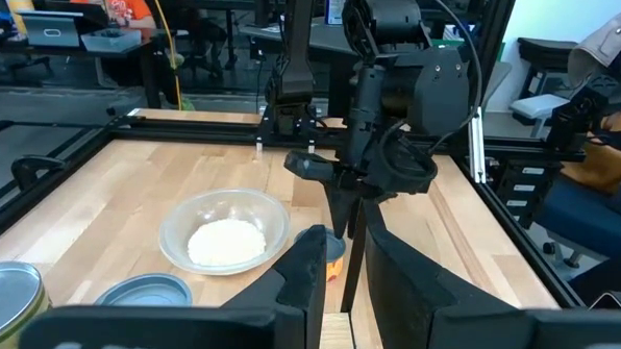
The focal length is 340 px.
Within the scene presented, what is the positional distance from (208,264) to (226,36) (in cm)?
319.2

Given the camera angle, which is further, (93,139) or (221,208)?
(93,139)

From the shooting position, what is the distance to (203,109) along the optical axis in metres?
2.86

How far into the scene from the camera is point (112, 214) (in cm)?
49.9

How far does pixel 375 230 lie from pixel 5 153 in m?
3.13

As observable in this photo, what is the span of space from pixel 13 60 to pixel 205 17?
6.445ft

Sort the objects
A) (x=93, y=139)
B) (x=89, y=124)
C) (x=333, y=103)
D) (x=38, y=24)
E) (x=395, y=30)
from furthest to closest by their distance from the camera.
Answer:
(x=89, y=124) → (x=38, y=24) → (x=333, y=103) → (x=93, y=139) → (x=395, y=30)

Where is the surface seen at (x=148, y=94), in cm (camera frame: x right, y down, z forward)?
(-106.5, -52.6, 221.7)

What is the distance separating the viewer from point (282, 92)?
0.62 m

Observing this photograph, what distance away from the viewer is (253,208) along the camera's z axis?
47.6 cm

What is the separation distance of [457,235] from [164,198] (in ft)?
1.50

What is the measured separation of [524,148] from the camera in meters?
0.72

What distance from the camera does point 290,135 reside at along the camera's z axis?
0.71 metres

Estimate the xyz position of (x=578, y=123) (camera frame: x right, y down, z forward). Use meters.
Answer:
(0.548, -0.104, 0.680)

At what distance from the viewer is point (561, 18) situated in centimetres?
288.7

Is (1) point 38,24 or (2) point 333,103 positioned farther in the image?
(1) point 38,24

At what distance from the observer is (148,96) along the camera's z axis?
222.8 centimetres

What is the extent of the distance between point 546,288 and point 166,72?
2.43 meters

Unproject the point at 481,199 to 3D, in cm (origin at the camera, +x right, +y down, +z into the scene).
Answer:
(30.7, 4.5, 59.9)

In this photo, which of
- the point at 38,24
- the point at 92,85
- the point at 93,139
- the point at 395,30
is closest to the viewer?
the point at 395,30

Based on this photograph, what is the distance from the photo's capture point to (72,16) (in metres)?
1.66

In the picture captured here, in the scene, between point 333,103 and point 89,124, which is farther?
point 89,124

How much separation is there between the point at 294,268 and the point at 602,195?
4.789ft
